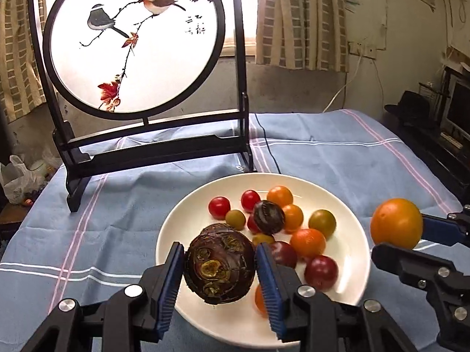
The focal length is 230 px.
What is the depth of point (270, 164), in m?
0.43
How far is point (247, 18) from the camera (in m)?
0.80
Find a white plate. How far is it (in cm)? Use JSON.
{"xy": [237, 323], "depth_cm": 19.9}
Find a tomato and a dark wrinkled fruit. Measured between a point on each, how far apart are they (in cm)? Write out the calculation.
Tomato: at (218, 205), depth ≈ 30.4 cm
Dark wrinkled fruit: at (218, 272), depth ≈ 11.0 cm
Gap across the image ≈ 2.3 cm
Depth gap = 30.4 - 11.0 = 19.4 cm
Straight-line distance = √(gap across the image² + depth gap²) = √(2.3² + 19.4²) = 19.5 cm
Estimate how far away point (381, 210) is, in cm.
11.1
